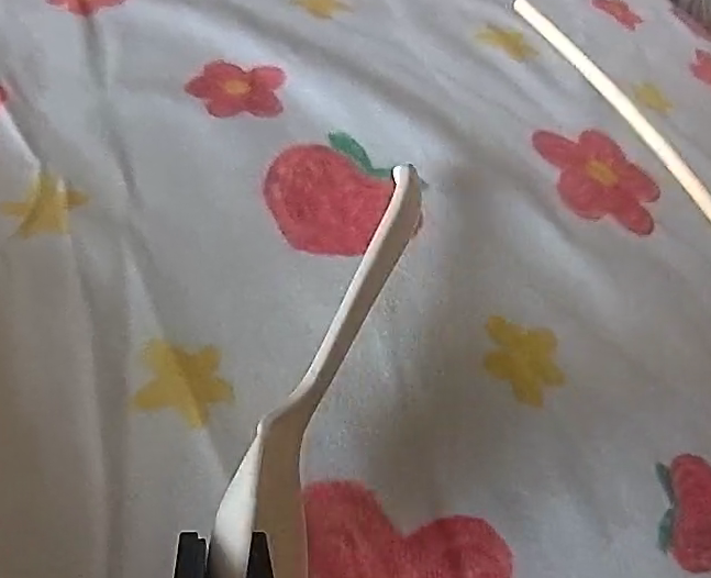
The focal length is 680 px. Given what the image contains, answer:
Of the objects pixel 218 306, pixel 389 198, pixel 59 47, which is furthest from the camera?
pixel 59 47

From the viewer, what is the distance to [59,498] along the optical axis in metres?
0.134

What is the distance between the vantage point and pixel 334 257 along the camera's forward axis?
7.48 inches

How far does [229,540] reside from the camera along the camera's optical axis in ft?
0.363

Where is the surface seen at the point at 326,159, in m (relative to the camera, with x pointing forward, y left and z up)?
(0.214, 0.008, 0.041)

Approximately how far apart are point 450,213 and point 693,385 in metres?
0.094

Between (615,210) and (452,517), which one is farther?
(615,210)

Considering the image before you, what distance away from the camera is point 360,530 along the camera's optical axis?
5.72 inches

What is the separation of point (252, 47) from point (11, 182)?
10.7 cm

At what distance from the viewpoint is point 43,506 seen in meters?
0.132

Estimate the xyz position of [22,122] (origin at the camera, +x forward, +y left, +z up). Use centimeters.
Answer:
(20.1, 10.7, 5.9)

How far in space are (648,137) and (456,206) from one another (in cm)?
9.9

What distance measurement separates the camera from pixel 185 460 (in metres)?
0.146

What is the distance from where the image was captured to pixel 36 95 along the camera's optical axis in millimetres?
211

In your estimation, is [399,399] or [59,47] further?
[59,47]

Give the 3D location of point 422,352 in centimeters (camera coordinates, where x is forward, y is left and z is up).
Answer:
(17.7, -1.8, -1.6)

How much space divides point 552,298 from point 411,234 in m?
0.046

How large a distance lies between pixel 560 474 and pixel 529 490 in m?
0.011

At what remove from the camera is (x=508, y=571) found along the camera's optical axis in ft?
0.481

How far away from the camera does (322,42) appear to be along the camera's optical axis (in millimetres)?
255

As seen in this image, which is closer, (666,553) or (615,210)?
(666,553)

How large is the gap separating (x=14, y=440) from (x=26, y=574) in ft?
0.107

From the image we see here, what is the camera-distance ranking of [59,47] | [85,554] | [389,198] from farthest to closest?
1. [59,47]
2. [389,198]
3. [85,554]
